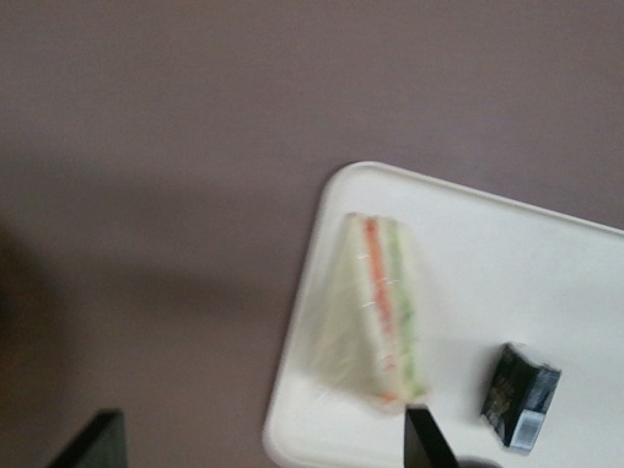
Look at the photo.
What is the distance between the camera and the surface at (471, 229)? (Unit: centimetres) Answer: Depth: 38.9 centimetres.
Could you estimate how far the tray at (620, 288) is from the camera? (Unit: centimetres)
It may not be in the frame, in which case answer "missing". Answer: Maybe 40.1 centimetres.
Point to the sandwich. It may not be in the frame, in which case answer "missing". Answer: (374, 311)
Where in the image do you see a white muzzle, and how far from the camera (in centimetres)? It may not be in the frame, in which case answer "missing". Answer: missing
